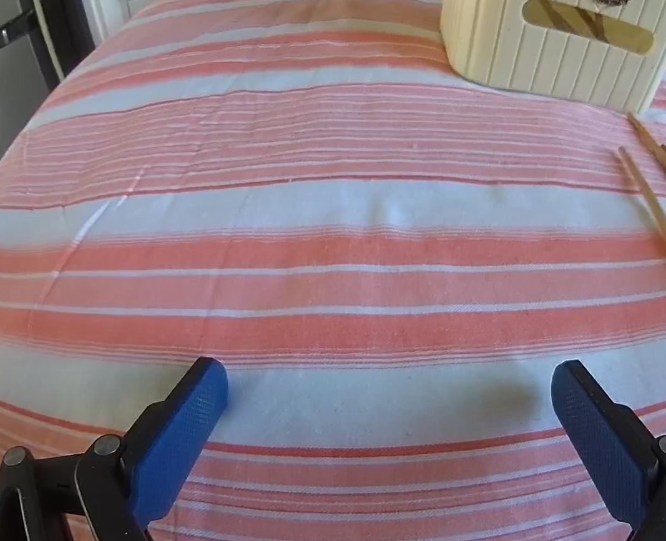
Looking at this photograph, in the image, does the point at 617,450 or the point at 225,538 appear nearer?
the point at 617,450

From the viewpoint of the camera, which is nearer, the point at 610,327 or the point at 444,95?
the point at 610,327

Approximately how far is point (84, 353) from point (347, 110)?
6.65 inches

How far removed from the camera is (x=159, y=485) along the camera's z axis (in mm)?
70

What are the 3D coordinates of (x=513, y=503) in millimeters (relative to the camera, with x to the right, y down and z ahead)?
(48, 68, 87)

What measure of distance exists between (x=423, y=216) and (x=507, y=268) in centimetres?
3.9

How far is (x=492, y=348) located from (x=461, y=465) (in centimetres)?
4.0

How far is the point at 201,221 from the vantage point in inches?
6.03

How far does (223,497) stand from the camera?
3.72 inches

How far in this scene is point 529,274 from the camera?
0.130 meters

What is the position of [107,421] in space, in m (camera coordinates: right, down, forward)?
(-0.078, 0.051, 0.107)

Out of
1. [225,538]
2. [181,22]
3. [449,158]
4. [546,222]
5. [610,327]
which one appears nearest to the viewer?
[225,538]

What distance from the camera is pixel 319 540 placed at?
0.284ft

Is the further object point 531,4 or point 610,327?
point 531,4

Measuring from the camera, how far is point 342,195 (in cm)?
15.7

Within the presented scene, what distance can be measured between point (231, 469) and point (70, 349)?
8.0 cm

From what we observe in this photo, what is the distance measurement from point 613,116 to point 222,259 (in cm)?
24.9

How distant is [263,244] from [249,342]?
4.0 centimetres

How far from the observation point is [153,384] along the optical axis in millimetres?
115

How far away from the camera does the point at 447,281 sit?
0.131 metres

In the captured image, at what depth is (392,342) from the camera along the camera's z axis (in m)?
0.120

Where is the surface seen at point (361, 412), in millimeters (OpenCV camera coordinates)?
(8, 42, 108)

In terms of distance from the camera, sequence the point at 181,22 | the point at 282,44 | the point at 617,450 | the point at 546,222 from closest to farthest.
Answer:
the point at 617,450
the point at 546,222
the point at 282,44
the point at 181,22
